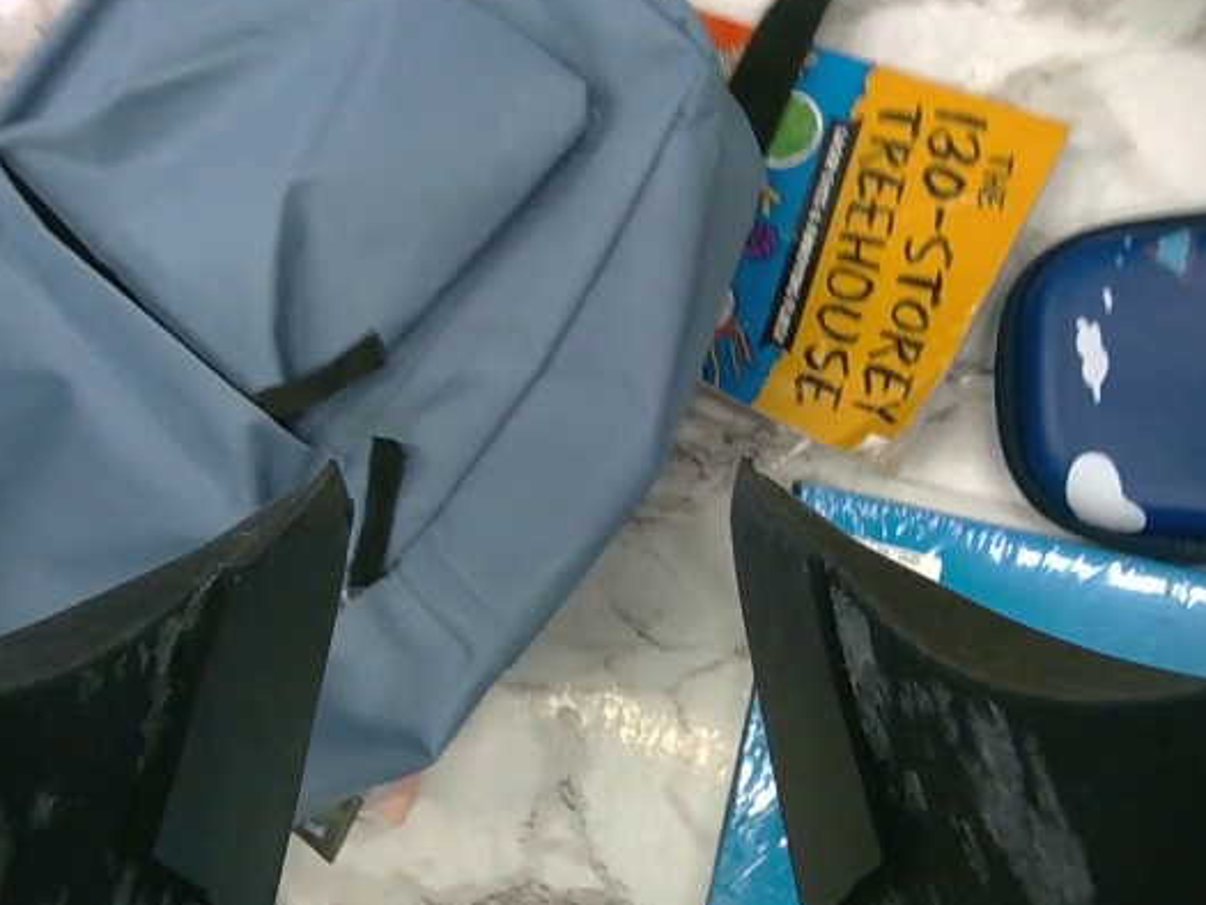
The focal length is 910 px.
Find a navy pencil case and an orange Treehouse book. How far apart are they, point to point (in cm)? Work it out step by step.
Navy pencil case: at (1165, 370), depth ≈ 25.6 cm
Orange Treehouse book: at (890, 256), depth ≈ 30.5 cm
Offset across the image ≈ 7.4 cm
Depth offset = 30.5 − 25.6 = 4.9 cm
Straight-line distance = √(offset across the image² + depth offset²) = √(7.4² + 4.9²) = 8.9 cm
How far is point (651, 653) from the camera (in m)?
0.342
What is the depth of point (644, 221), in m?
0.269
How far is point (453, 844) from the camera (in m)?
0.362
